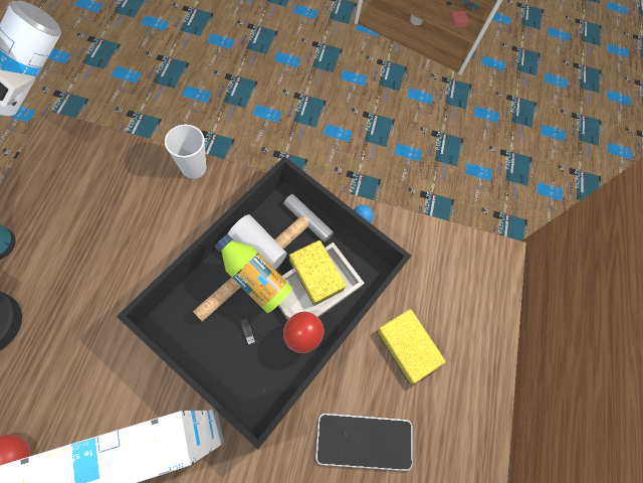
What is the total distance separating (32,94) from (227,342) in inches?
64.99

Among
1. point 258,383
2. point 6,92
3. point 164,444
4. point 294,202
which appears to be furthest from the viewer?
point 294,202

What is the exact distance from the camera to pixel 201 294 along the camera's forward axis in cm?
77.3

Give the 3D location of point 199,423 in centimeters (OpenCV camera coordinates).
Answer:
(-14.7, 21.9, 51.8)

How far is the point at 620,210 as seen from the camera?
24.39 inches

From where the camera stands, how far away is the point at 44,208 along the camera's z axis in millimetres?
805

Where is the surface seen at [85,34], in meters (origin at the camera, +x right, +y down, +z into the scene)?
(-1.047, -0.918, 1.909)

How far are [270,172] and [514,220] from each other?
1.332 metres

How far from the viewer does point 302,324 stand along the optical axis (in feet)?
2.249

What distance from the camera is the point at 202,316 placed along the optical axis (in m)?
0.737

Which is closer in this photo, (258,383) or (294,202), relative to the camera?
(258,383)

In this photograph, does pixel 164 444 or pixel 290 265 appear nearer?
pixel 164 444

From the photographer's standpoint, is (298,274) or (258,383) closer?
(258,383)

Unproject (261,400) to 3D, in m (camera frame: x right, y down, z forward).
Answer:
(-0.100, 0.266, 0.719)

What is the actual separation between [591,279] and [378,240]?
0.337 meters

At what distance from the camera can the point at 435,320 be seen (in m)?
0.801

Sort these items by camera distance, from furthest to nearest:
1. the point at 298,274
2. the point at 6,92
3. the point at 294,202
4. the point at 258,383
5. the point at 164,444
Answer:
the point at 294,202, the point at 298,274, the point at 258,383, the point at 6,92, the point at 164,444

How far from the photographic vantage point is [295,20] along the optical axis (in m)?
2.061

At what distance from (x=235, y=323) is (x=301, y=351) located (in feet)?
0.465

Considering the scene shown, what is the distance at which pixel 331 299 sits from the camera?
2.593ft

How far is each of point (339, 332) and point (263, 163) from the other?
1.133m

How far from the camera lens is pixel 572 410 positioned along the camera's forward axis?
23.85 inches

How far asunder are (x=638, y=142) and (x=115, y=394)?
2.337 meters
